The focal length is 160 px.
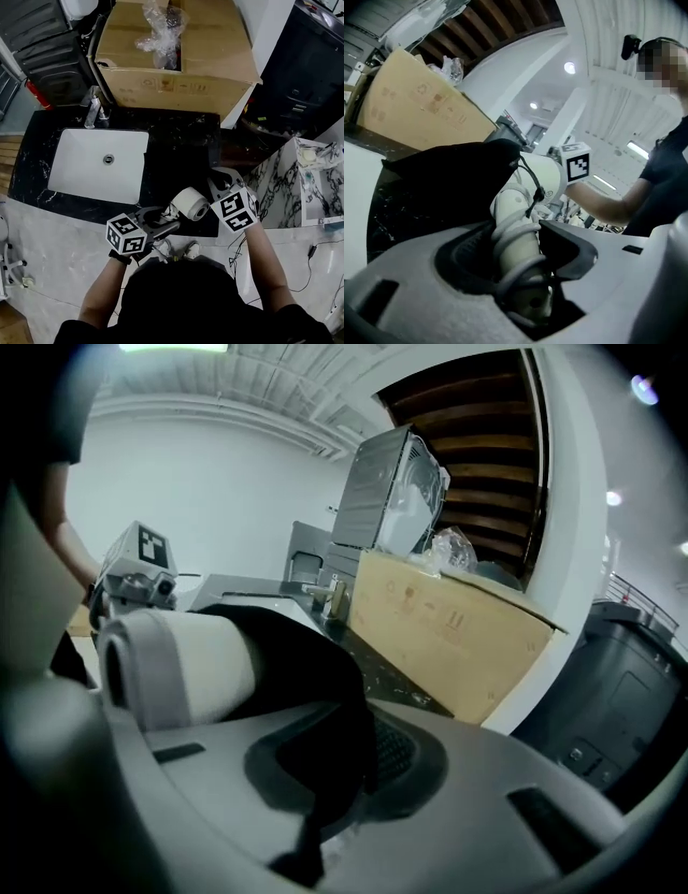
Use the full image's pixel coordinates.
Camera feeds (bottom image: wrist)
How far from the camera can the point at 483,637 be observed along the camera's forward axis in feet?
0.786

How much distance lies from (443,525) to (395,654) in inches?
83.51

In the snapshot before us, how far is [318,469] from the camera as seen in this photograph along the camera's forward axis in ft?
6.247

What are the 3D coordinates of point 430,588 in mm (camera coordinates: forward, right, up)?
(315, 171, 58)

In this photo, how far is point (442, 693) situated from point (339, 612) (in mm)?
433

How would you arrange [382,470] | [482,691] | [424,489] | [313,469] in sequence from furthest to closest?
1. [313,469]
2. [424,489]
3. [382,470]
4. [482,691]

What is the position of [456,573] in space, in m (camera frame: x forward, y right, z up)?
(0.267, 0.203, 0.081)

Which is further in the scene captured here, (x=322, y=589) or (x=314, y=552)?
(x=314, y=552)

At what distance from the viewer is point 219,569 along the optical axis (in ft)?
5.848

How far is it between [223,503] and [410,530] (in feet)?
7.386

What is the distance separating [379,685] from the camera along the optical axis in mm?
341

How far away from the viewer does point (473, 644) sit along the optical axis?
0.844ft

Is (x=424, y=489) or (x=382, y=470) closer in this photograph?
(x=382, y=470)

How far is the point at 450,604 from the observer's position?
0.283 m

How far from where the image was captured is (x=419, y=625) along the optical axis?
349mm

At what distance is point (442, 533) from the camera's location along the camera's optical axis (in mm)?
438
